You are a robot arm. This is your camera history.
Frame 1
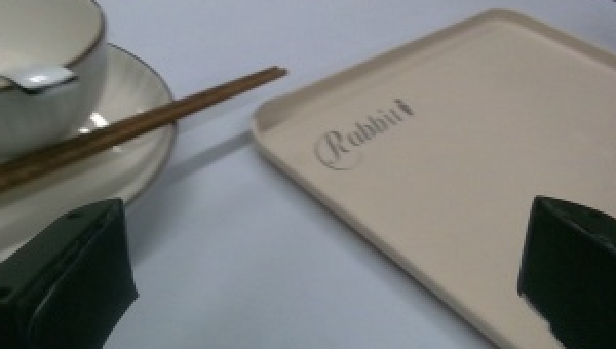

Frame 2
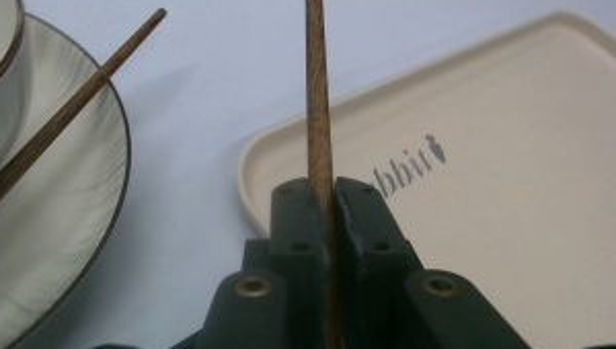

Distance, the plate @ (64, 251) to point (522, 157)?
255 mm.

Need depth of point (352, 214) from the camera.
93 mm.

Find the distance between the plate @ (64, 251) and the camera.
153 mm.

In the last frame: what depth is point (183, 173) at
204 mm.

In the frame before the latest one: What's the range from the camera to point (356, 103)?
321 mm.

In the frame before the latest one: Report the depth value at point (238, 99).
305 mm.

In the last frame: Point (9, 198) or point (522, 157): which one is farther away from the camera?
Point (522, 157).

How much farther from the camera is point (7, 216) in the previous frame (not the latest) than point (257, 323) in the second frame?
131 mm.

